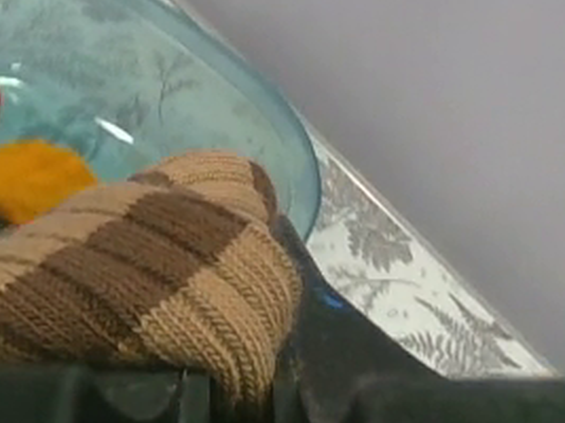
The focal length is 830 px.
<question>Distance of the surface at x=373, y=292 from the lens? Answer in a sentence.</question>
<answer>From where the picture was taken, the surface at x=373, y=292 is about 508 millimeters away.</answer>
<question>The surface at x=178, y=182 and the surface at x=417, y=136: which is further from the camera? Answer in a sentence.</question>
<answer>Between the surface at x=178, y=182 and the surface at x=417, y=136, the one lying at greater depth is the surface at x=417, y=136.</answer>
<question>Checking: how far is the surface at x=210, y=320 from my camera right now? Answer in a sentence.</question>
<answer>Seen from the camera, the surface at x=210, y=320 lies at a depth of 87 millimeters.</answer>
